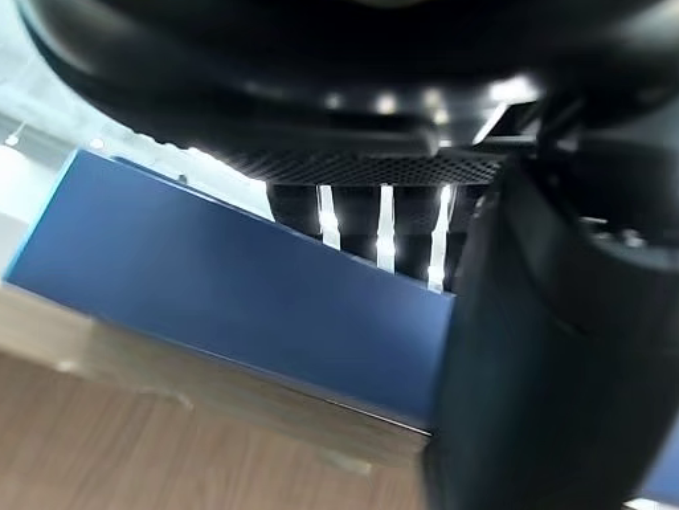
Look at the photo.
Give me the range from the camera to pixel [7, 273]. [mm]
84 millimetres

Give me the range from the camera to pixel [40, 232]. [mm]
88 millimetres

Give me the range from the camera to pixel [422, 358]. [mm]
89 millimetres

Give me the range from the camera to pixel [372, 407]. [mm]
85 millimetres

Give me the range from the camera to pixel [471, 171]. [mm]
67 millimetres

Give me the range from the camera to pixel [571, 3]. [mm]
41 millimetres

How far away does pixel [373, 265] sit from the point where this was shot (mm)?
95 millimetres

Find the real distance, not the image one, between pixel [372, 407] and pixel [471, 171]. [mm]
54 millimetres

